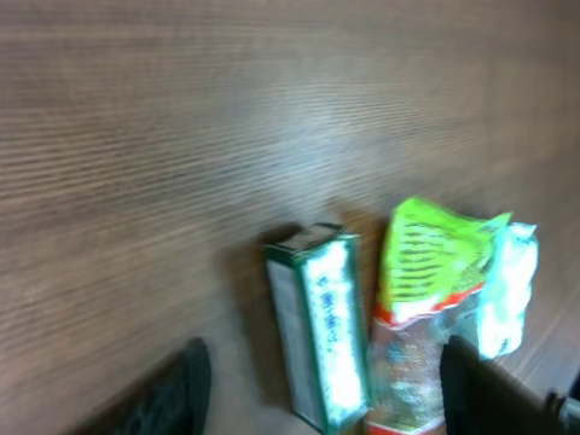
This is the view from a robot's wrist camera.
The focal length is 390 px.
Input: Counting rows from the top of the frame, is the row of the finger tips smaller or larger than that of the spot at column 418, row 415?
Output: smaller
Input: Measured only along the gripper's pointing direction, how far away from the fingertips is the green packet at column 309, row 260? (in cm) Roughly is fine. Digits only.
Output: 7
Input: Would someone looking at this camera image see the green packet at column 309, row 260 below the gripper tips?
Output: no
